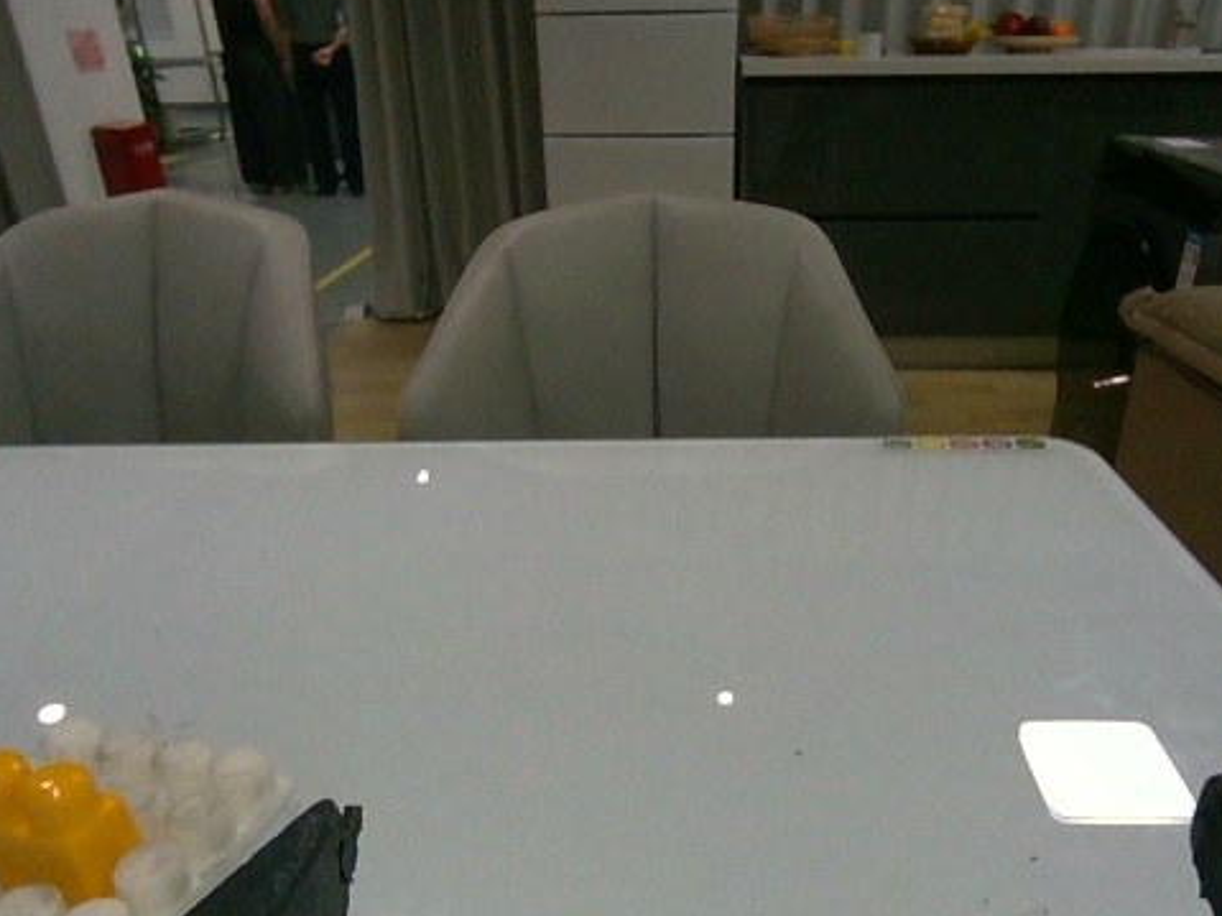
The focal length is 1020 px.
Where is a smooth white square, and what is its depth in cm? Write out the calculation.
Location: (1100, 769)
Edge pixels: (1031, 771), (1177, 771)
Size in pixels = 1177 - 1031 = 146 px
Actual size ~ 7.3 cm
Distance from the camera = focal length * actual size / size in pixels = 1020 * 7.3 / 146 = 51.0 cm
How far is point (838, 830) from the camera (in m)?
0.475
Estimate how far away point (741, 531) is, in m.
0.743
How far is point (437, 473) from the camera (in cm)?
84.8
